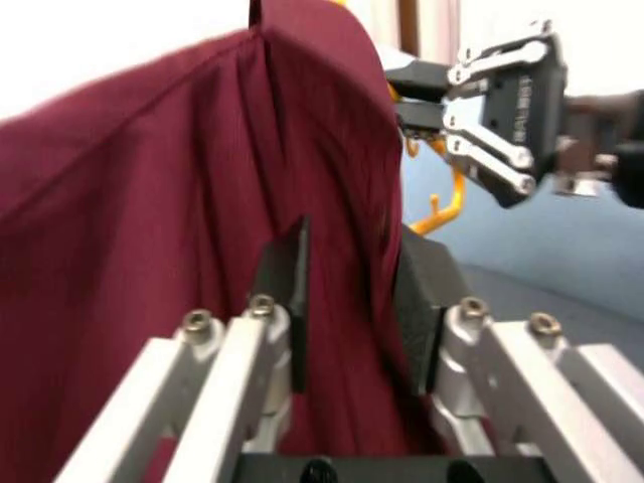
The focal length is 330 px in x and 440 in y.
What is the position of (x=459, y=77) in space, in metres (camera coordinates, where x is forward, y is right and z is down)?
(0.229, 0.099, -0.086)

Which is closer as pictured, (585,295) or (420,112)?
(420,112)

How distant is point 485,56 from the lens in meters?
0.215

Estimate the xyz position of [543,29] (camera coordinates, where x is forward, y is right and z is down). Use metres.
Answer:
(0.200, 0.139, -0.098)

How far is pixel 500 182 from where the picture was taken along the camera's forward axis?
207 mm

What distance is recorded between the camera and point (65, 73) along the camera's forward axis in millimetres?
503

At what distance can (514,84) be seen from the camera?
0.210 m

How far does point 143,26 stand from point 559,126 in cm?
61.4

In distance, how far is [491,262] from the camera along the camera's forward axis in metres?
0.633

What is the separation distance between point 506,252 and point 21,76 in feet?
2.661

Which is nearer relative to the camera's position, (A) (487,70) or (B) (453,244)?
(A) (487,70)

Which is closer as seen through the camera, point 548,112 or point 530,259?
point 548,112

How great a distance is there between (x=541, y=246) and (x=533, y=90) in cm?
43.0

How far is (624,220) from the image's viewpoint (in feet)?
1.468

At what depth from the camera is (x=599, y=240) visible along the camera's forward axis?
18.79 inches

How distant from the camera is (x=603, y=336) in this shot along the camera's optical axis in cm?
45.1

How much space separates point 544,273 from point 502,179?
0.449 metres

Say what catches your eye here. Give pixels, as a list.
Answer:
- yellow hanger [448,207]
- garment [152,251]
